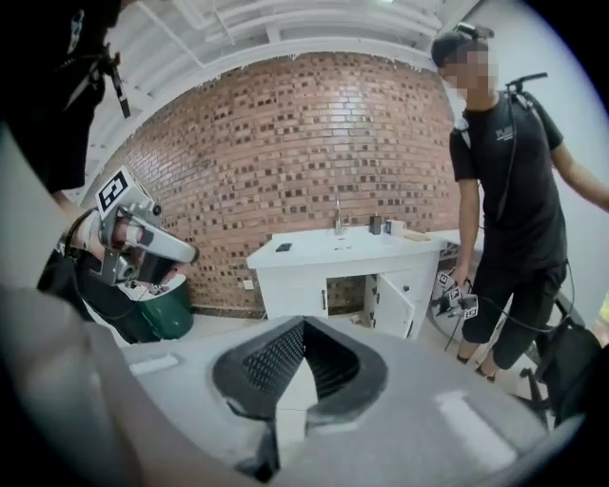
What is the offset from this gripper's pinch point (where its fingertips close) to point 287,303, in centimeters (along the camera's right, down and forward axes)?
(-8.5, 25.7, 62.8)

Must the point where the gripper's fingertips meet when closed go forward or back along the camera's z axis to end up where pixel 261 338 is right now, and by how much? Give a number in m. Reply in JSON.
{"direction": "back", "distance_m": 0.032}

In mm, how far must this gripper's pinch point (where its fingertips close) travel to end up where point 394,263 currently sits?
696

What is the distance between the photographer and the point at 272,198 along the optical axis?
104.8 cm

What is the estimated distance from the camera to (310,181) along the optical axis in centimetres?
100.3

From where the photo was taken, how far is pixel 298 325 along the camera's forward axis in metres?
0.098

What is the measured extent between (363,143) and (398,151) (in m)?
0.294

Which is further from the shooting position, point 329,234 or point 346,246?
point 329,234

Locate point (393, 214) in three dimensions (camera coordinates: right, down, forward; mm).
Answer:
(705, -251, 1033)

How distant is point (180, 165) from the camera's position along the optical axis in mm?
984

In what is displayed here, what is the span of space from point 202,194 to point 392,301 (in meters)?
1.523

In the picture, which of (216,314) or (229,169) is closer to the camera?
(229,169)

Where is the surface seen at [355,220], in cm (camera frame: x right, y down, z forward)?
(38.5, -19.7, 106.1)

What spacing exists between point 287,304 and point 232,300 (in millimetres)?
888

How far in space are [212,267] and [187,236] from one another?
393 millimetres

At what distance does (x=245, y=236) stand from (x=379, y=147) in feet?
4.163

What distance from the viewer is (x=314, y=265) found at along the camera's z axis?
66.2 centimetres

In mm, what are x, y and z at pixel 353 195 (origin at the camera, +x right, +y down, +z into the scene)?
(362, -377, 1015)

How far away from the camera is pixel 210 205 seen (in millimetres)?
1078

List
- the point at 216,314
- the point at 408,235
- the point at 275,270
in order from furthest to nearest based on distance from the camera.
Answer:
1. the point at 216,314
2. the point at 408,235
3. the point at 275,270

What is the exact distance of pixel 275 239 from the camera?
1036 millimetres

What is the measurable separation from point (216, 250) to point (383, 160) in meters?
1.580

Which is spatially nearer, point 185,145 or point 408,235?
point 408,235

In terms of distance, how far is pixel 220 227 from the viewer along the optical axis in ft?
3.691

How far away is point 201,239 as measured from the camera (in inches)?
45.69

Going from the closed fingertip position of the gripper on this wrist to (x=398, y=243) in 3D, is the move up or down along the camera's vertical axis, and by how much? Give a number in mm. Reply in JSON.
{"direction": "up", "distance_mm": 70}

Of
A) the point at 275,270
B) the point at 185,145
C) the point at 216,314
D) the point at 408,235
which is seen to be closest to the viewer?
the point at 275,270
